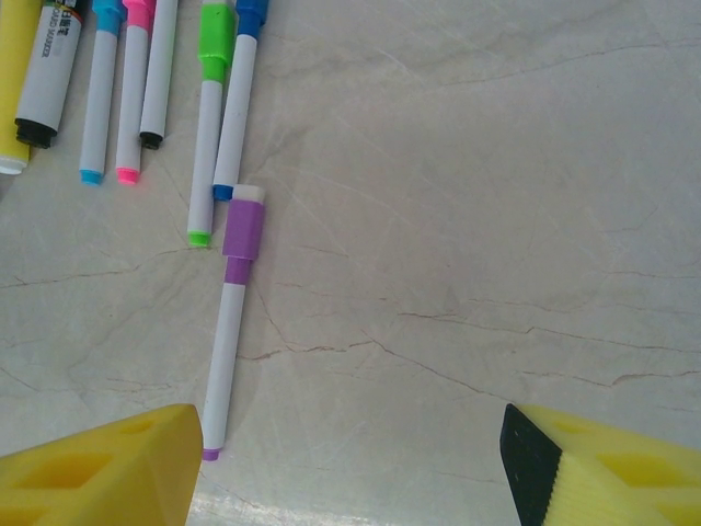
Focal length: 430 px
Operator: Of the light blue pen near (99, 88) and the purple pen near (228, 340), how many sit further left in the photo than the purple pen near (228, 340): none or one?
Robot: one
Operator: Going straight to the purple pen near (228, 340) from the light blue pen near (99, 88), does the wrist move toward the image's left or right side?
Robot: right
Operator: Which way should the green pen near (204, 143) be pushed to move it toward the middle of the photo, right or left?
Robot: right
